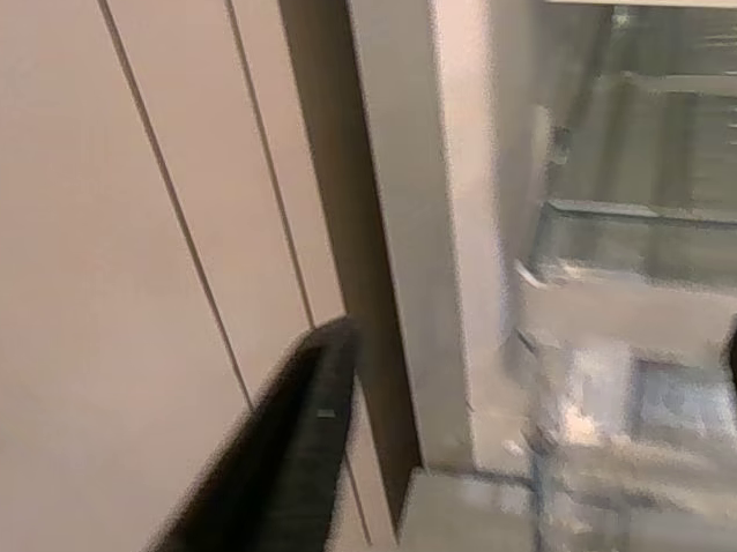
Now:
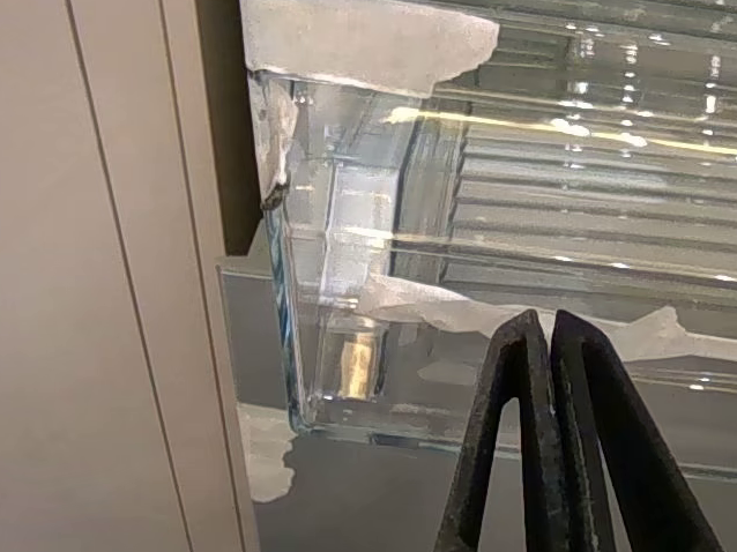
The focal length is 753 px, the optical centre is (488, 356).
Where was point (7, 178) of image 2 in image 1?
[148, 395]
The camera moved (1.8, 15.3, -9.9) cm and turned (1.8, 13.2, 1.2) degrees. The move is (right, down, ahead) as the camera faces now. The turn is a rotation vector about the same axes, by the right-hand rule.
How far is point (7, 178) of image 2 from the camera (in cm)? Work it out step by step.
In image 1: (148, 395)
Lens distortion: small
With the camera's turn undone = (148, 395) rotated by (-1.8, -13.2, -1.2) degrees = (-90, 437)
Parallax in y = 437 - 178 = 259 px
Pixels from centre = 437 - 356 = 81 px
Depth = (focal length * move down - pixels from centre * move ahead) / parallax = (753 * 15.3 - 81 * (-9.9)) / 259 = (11520.9 - (-801.9)) / 259 = 12322.8 / 259 = 47.6 cm
